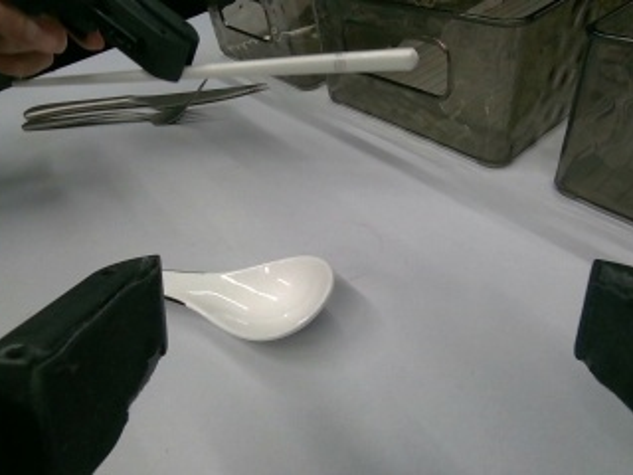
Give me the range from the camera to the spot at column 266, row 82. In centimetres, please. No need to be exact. 37 cm from the camera.
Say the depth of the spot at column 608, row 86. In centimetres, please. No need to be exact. 17 cm.
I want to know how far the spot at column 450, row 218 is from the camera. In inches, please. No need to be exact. Its depth is about 8 in.
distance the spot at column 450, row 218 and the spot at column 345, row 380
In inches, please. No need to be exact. Best guess: 4 in.
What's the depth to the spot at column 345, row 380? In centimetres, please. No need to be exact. Around 16 cm.
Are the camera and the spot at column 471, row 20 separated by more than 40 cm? No
